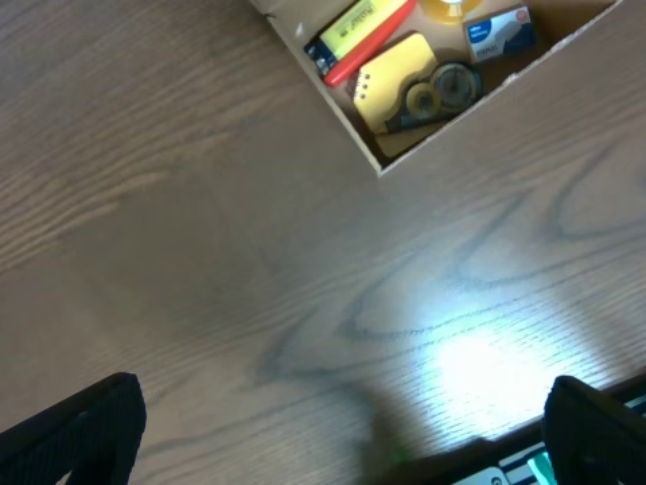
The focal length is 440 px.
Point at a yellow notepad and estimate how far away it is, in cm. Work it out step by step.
Position in the image: (407, 62)
Opposite edges: (362, 115), (422, 36)
Size in pixels = sqrt((422 - 362)**2 + (115 - 36)**2) = 99 px
True size ~ 8.3 cm
Distance from the camera = focal length * true size / size in pixels = 440 * 8.3 / 99 = 36.9 cm
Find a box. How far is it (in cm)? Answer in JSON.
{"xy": [382, 148], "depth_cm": 38.9}
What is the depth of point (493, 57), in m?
0.370
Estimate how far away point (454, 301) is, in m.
0.408
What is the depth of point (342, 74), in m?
0.378
